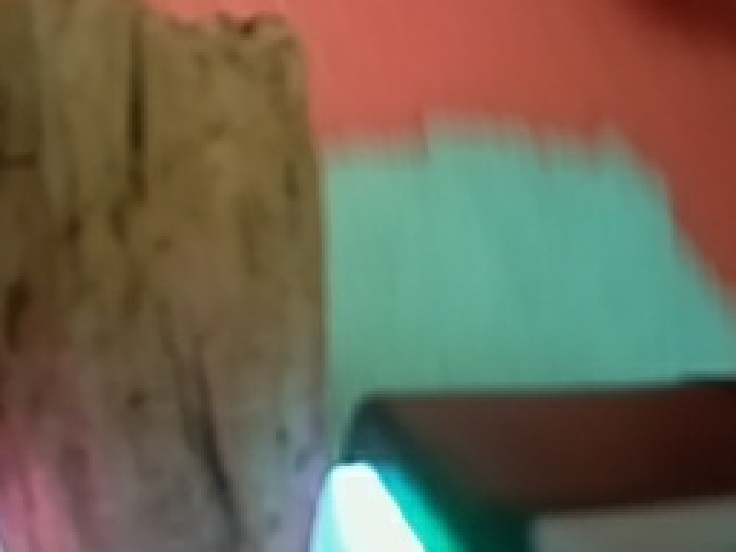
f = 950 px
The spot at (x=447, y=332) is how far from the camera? Around 19.1 centimetres
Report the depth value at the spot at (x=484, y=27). Around 18.4 centimetres
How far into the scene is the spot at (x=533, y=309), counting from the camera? Around 19.6 centimetres
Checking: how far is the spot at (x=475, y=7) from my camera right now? Around 18.3 centimetres
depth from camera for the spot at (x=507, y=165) Around 18.9 centimetres
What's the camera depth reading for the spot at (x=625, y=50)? Around 19.2 centimetres
